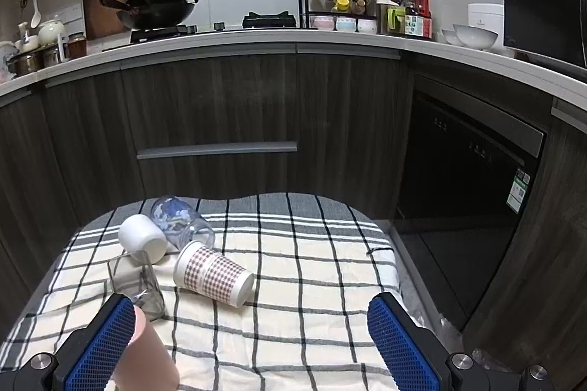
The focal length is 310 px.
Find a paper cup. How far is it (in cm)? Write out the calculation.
Position in the image: (202, 270)
Edge pixels: (207, 296), (222, 255)
Size in the image = √((222 − 207)² + (296 − 255)²) = 44 px
True size ≈ 5.8 cm
Distance from the camera = focal length × true size / size in the image = 310 × 5.8 / 44 = 40.9 cm
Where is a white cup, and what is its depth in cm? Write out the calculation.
Position in the image: (139, 234)
Edge pixels: (124, 220), (161, 259)
Size in the image = √((161 − 124)² + (259 − 220)²) = 54 px
True size ≈ 8.8 cm
Distance from the camera = focal length × true size / size in the image = 310 × 8.8 / 54 = 50.5 cm
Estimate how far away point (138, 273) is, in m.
0.448
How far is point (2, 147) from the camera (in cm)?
78.6
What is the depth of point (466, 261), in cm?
66.3
